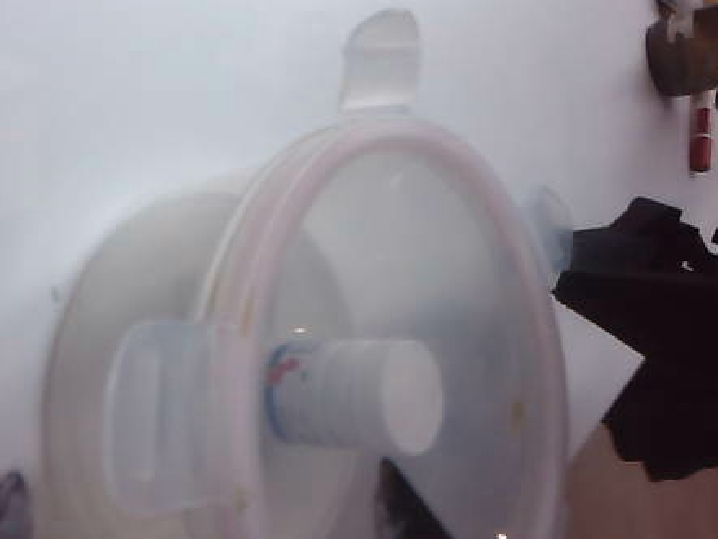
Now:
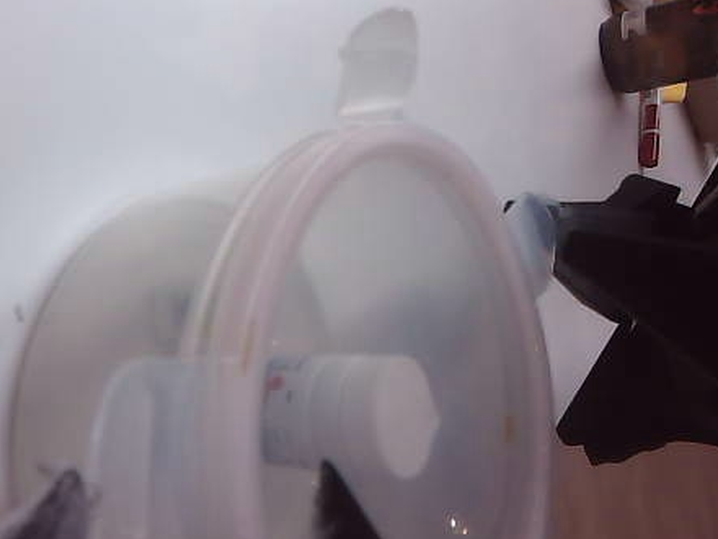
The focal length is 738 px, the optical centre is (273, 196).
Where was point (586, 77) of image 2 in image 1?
[630, 81]
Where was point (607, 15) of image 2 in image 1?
[655, 18]
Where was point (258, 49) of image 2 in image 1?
[284, 55]
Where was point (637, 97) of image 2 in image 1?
[687, 100]
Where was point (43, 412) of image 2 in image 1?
[75, 384]
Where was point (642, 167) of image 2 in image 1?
[691, 172]
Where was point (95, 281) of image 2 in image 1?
[124, 267]
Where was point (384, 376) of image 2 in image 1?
[391, 357]
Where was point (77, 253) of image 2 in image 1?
[108, 242]
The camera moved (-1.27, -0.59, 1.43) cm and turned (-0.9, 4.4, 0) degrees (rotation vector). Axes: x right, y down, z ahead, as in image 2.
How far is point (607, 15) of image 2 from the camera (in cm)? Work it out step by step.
In image 1: (655, 18)
Lens distortion: small
Corrected for the turn = (655, 18) rotated by (0.9, -4.4, 0) degrees = (587, 12)
Disparity in x = 587 - 607 = -20 px
Pixels from centre = 587 - 273 = 314 px
Depth = (focal length × move right - pixels from centre × move ahead) / disparity = (738 × (-1.27) - 314 × 1.43) / (-20) = (-937.26 - 449.02) / (-20) = -1386.28 / (-20) = 69.3 cm
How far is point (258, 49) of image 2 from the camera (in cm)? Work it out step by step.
In image 1: (284, 55)
Lens distortion: small
Corrected for the turn = (284, 55) rotated by (0.9, -4.4, 0) degrees = (227, 43)
Disparity in x = 227 - 258 = -31 px
Pixels from centre = 227 - 273 = -46 px
Depth = (focal length × move right - pixels from centre × move ahead) / disparity = (738 × (-1.27) - (-46) × 1.43) / (-31) = (-937.26 - (-65.78)) / (-31) = -871.48 / (-31) = 28.1 cm
